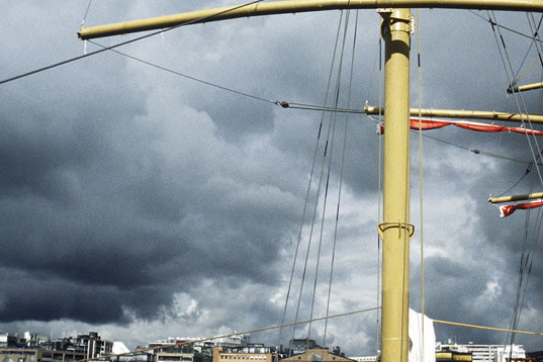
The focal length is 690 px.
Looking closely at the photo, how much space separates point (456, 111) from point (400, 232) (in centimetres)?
1367

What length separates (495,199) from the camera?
27188 mm

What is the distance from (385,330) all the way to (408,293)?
58cm

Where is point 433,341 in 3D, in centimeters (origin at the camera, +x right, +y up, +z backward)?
(255, -252, -1082)

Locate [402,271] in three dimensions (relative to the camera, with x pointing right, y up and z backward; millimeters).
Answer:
(1758, -1209, -9188)

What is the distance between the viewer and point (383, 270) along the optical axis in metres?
9.34

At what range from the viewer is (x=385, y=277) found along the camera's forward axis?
9223 millimetres

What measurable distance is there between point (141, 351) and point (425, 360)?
166 inches

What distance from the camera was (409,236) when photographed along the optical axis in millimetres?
9352

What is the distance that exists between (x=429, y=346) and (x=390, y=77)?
4.19 metres

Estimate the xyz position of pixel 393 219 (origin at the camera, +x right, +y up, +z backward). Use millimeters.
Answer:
(1658, -527, -9305)

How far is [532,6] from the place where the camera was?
1051cm

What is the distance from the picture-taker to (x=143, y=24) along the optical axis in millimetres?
11000

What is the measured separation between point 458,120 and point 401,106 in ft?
44.0

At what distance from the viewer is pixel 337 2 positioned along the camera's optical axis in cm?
1043

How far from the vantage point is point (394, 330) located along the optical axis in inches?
352

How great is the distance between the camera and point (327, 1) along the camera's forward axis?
10484 mm

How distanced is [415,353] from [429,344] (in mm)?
457
